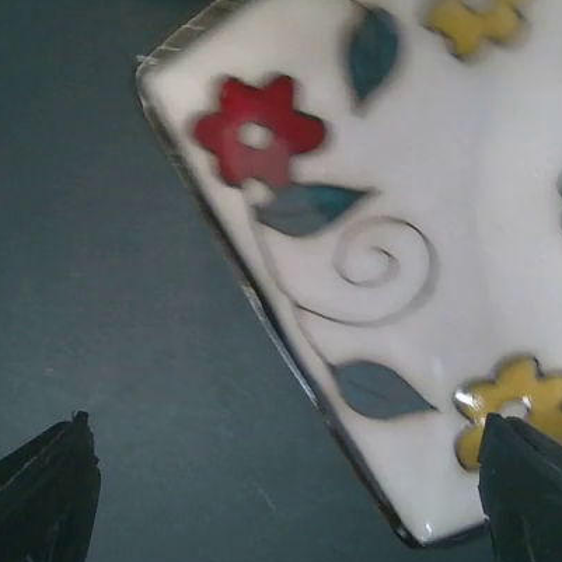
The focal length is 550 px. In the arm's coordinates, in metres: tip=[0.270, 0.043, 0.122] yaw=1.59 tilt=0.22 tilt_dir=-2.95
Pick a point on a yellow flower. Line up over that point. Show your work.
Yellow flower: pixel (475, 10)
Spot straight below the gripper: (297, 284)
Gap right in the image ≈ 0.056 m
Gap up in the image ≈ 0.090 m
Image right, in the arm's axes = (cos(yaw), sin(yaw)) = (cos(1.59), sin(1.59)) = (-0.019, 1.000)
Image up, in the arm's axes = (-sin(yaw), cos(yaw)) = (-1.000, -0.019)
Move = gap right × image right + gap up × image up = 0.056 × (-0.019, 1.000) + 0.090 × (-1.000, -0.019) = (-0.091, 0.054) m
Target = tip + move = (0.270, 0.043) + (-0.091, 0.054) = (0.179, 0.097) m
Distance to move = √((-0.091)² + 0.054²) = 0.106 m
Already lined up (within 0.02 m)? 0.106 ≥ 0.02, so no
